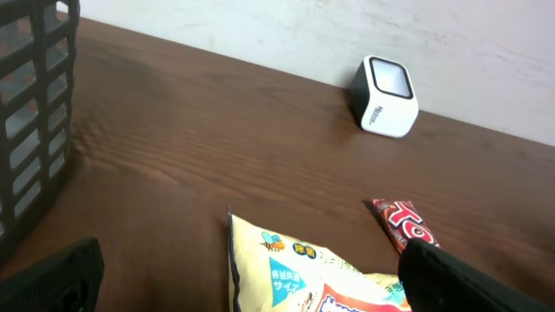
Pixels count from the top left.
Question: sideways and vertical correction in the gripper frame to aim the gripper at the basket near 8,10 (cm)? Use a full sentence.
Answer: The in-plane displacement from the gripper axis to the basket near 8,10 amounts to 10 centimeters to the left and 7 centimeters up.

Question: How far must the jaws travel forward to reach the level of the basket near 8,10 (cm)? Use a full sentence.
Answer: In the gripper's forward direction, the gap from the tips to the basket near 8,10 measures 7 centimeters.

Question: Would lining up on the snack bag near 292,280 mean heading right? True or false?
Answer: true

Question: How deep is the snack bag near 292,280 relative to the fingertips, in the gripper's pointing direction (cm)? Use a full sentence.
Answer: Ignoring sideways offset, the snack bag near 292,280 is ahead of the fingertips along the tool axis by 7 centimeters.

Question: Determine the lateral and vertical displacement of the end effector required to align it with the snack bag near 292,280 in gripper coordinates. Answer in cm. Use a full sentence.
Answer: Aligning the claw with the snack bag near 292,280 in the tool frame takes 3 centimeters to the right and 9 centimeters down.

